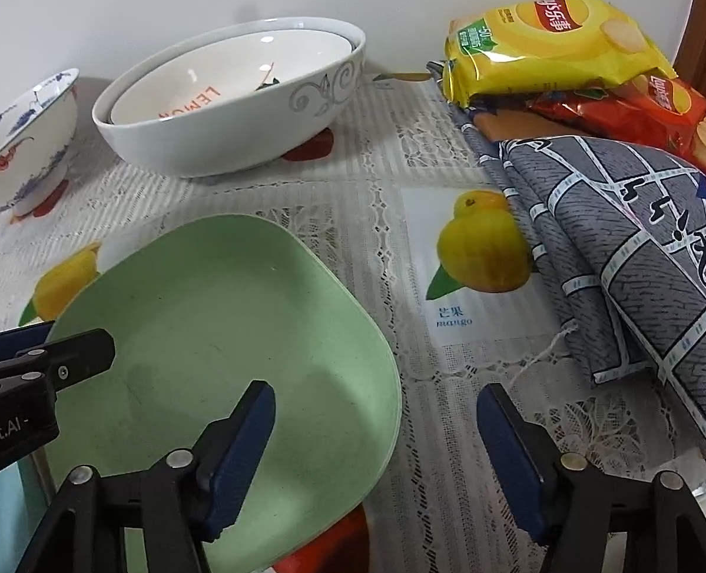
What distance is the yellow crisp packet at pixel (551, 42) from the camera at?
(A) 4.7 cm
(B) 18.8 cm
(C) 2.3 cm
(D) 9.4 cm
(B) 18.8 cm
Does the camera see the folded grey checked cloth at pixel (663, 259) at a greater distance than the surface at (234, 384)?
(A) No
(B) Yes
(A) No
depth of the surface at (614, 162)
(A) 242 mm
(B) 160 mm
(B) 160 mm
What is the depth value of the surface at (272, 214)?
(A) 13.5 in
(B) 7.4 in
(B) 7.4 in
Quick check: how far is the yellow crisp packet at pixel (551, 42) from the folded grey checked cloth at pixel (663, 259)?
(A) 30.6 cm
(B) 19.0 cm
(B) 19.0 cm
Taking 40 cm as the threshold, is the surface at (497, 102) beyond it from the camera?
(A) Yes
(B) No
(B) No
